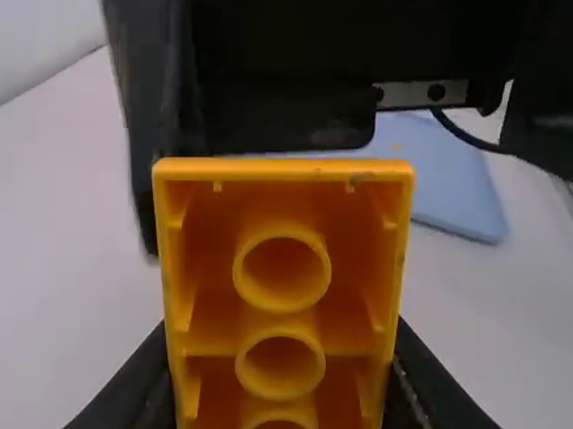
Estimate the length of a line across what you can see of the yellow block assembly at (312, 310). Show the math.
Real size: about 3.1 cm
Endpoints: (165, 310), (398, 310)
Apparent size = 398 - 165 = 233 px
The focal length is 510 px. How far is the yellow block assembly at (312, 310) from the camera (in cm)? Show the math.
Distance from the camera = focal length * real size / apparent size = 510 * 3.1 / 233 = 6.8 cm
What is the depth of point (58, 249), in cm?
39.5
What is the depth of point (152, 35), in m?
0.09
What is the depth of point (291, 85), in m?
0.15
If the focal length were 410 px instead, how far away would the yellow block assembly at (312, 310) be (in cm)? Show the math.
Distance from the camera = focal length * real size / apparent size = 410 * 3.1 / 233 = 5.5 cm
